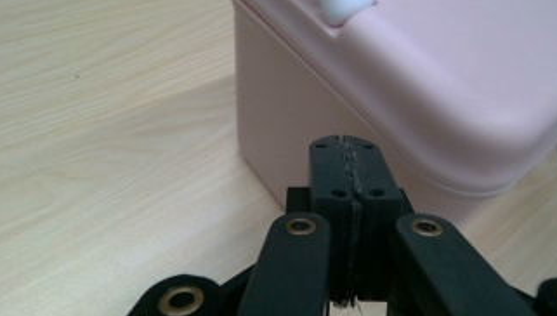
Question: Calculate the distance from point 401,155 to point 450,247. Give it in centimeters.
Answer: 6.9

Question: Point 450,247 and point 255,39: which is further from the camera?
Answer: point 255,39

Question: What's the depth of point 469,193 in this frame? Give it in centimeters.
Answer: 12.3

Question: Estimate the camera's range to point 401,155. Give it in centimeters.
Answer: 13.1

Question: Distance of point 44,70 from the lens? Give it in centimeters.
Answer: 31.4

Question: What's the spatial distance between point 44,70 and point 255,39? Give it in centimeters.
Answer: 22.0

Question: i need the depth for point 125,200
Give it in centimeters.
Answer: 25.1

